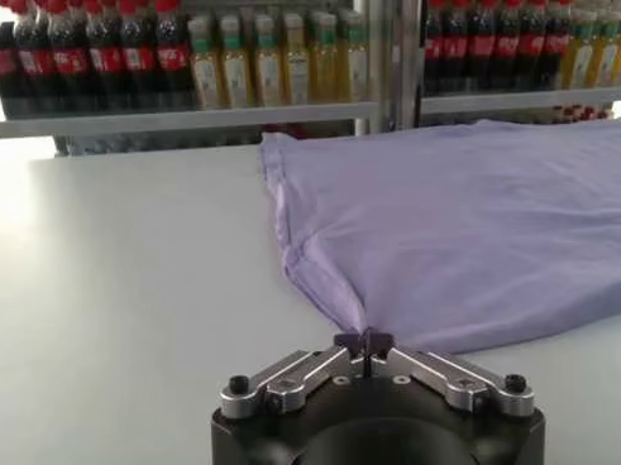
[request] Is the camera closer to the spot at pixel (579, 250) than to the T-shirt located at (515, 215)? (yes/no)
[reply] Yes.
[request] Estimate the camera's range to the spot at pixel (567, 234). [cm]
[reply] 33.0 centimetres, roughly.
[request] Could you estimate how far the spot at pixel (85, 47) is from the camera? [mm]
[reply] The spot at pixel (85, 47) sits about 946 millimetres away.
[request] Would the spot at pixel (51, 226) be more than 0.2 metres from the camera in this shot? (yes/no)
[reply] Yes.
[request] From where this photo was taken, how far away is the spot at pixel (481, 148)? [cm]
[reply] Roughly 50.9 centimetres.
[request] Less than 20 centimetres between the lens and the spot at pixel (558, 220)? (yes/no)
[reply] No.
